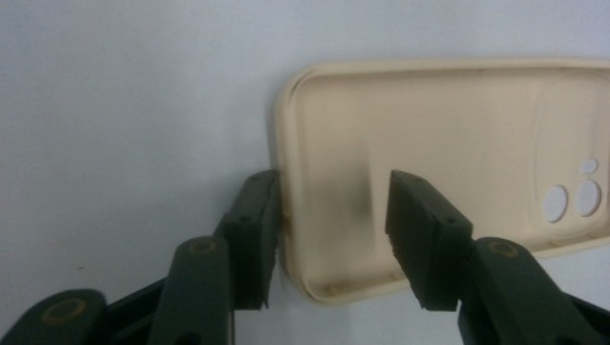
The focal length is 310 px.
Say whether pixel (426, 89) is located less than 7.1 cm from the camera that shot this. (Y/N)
N
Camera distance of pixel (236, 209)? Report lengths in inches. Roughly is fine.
Roughly 3 in
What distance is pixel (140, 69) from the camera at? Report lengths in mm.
Roughly 94 mm
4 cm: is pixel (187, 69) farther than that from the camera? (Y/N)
Y
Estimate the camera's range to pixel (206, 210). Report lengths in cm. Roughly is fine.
Roughly 10 cm
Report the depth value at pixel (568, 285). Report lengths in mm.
Roughly 160 mm
